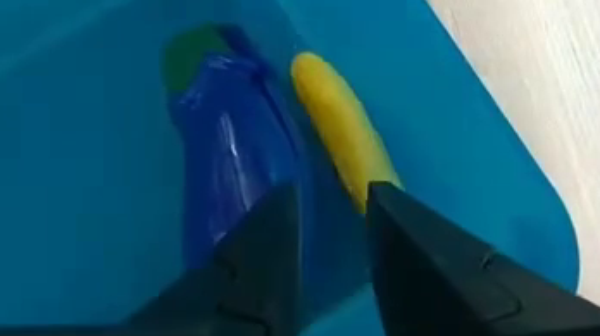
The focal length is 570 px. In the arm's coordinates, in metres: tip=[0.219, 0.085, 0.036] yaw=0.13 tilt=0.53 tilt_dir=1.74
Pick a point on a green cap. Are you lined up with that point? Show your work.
Green cap: at (195, 56)
Going straight down, the gripper lands at: (335, 203)
Error right in the image ≈ -0.039 m
Error up in the image ≈ 0.040 m
Image right, in the arm's axes = (cos(yaw), sin(yaw)) = (cos(0.13), sin(0.13)) = (0.992, 0.130)
Image up, in the arm's axes = (-sin(yaw), cos(yaw)) = (-0.130, 0.992)
Move = error right · image right + error up · image up = -0.039 · (0.992, 0.130) + 0.040 · (-0.130, 0.992) = (-0.044, 0.035) m
New position = tip + move = (0.219, 0.085) + (-0.044, 0.035) = (0.175, 0.120) m
Length of the move = √((-0.044)² + 0.035²) = 0.056 m
Lined up (within 0.02 m)? 0.056 ≥ 0.02, so no
